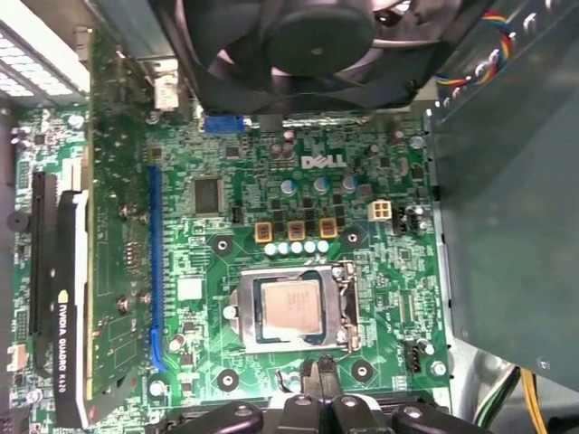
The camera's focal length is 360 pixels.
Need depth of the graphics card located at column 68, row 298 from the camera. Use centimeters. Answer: around 13.2 centimeters
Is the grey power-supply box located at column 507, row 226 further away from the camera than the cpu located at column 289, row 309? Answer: no
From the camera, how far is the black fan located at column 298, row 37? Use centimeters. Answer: around 11.1 centimeters
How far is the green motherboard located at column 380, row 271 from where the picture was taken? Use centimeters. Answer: around 20.8 centimeters
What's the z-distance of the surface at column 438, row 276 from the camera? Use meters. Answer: around 0.209 meters
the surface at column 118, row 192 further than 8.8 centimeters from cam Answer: yes
